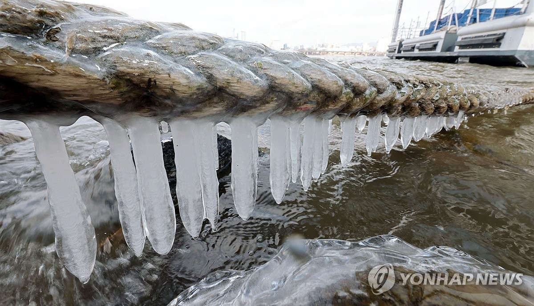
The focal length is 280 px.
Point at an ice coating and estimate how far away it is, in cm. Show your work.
Position in the image: (64, 201)
Edges: (42, 119), (87, 281)
Size in the image = √((87 - 42)² + (281 - 119)²) = 168 px
Actual size ≈ 19.0 cm
Depth = focal length × actual size / size in the image = 280 × 19.0 / 168 = 31.7 cm
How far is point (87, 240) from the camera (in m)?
0.346
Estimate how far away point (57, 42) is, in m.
0.238
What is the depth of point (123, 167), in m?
0.337
